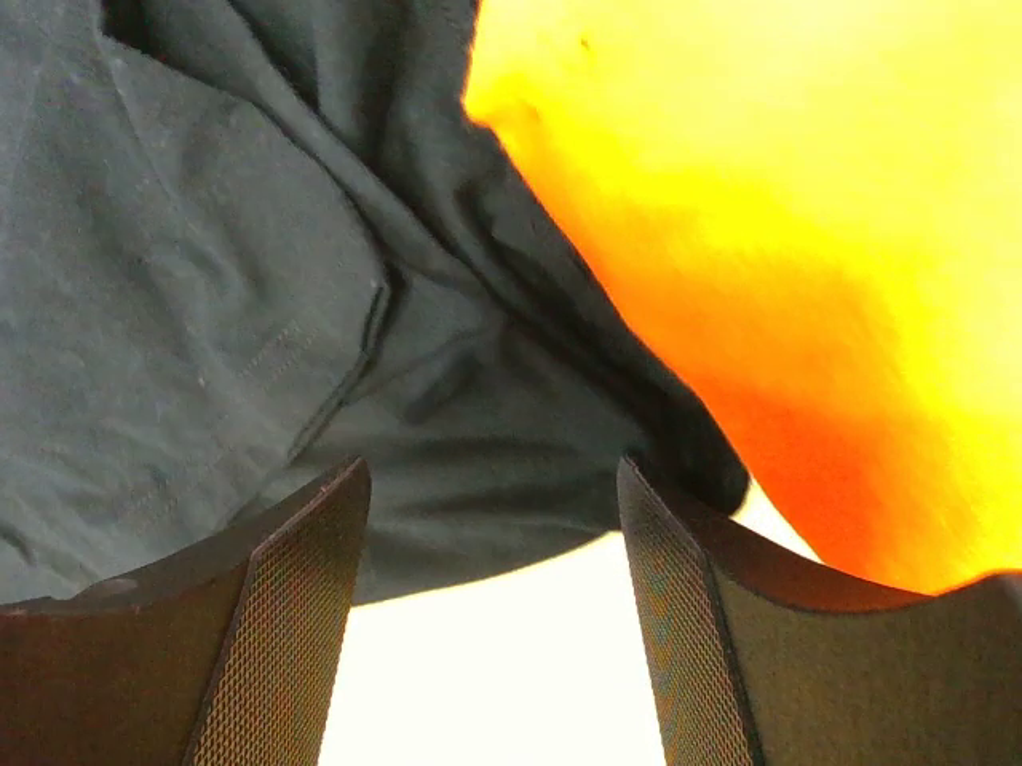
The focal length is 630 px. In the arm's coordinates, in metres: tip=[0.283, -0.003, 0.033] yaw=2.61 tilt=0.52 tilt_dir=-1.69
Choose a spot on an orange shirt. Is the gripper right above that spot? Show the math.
Orange shirt: at (767, 240)
Spot straight below the gripper: (502, 443)
Error right in the picture ~ 0.047 m
Error up in the picture ~ 0.064 m
Picture right, in the arm's axes = (cos(yaw), sin(yaw)) = (cos(2.61), sin(2.61)) = (-0.862, 0.507)
Picture up, in the arm's axes = (-sin(yaw), cos(yaw)) = (-0.507, -0.862)
Move = error right * picture right + error up * picture up = 0.047 * (-0.862, 0.507) + 0.064 * (-0.507, -0.862) = (-0.073, -0.031) m
New position = tip + move = (0.283, -0.003) + (-0.073, -0.031) = (0.210, -0.034) m
Distance to move = sqrt((-0.073)**2 + (-0.031)**2) = 0.079 m
Lined up (within 0.02 m)? 0.079 >= 0.02, so no
